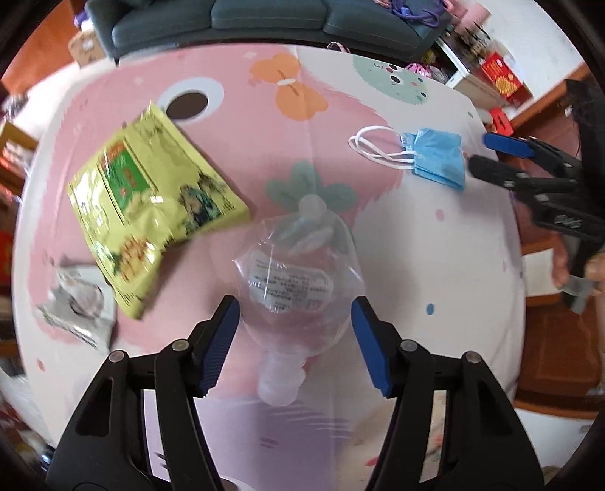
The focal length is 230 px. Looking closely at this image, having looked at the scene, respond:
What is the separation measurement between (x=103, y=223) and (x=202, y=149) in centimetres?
9.6

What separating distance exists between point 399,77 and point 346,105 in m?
0.124

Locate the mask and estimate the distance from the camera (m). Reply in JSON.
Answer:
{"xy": [439, 158], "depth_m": 0.185}

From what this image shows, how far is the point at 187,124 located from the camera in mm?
168

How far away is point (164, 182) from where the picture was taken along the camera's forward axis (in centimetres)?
12.6

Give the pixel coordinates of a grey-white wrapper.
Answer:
(79,306)

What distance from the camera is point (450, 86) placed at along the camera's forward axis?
99.5 cm

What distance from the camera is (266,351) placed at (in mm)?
142

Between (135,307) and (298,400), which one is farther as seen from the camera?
(298,400)

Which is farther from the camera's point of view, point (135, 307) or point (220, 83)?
point (220, 83)

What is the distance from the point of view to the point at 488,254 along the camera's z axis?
0.655ft

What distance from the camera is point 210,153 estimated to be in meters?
0.166

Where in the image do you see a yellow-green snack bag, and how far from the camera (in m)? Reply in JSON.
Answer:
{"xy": [147, 196], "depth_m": 0.121}

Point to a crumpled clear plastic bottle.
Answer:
(295,286)

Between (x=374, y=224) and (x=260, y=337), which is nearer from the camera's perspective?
(x=260, y=337)

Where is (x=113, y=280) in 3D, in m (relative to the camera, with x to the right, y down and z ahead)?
(-0.120, 0.028, 0.115)

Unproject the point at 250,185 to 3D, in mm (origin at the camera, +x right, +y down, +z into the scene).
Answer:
(-35, -38, 166)

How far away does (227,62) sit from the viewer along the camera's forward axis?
19.2 cm

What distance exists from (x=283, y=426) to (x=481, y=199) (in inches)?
12.25

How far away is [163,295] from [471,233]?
11.40 inches

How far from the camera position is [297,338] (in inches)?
5.18
